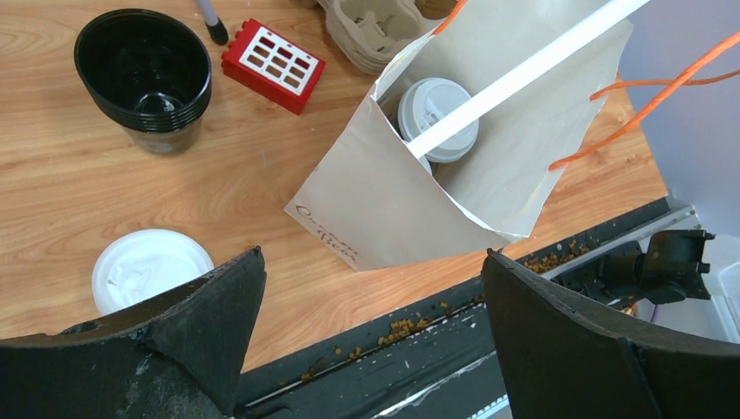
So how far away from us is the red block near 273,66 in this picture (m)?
0.417 metres.

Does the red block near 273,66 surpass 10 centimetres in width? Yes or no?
No.

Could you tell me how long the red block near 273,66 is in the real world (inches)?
3.9 inches.

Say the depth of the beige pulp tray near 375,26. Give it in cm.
48.4 centimetres.

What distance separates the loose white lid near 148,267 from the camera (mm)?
325 millimetres.

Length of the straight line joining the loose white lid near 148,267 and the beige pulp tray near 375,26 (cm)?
38.3 centimetres.

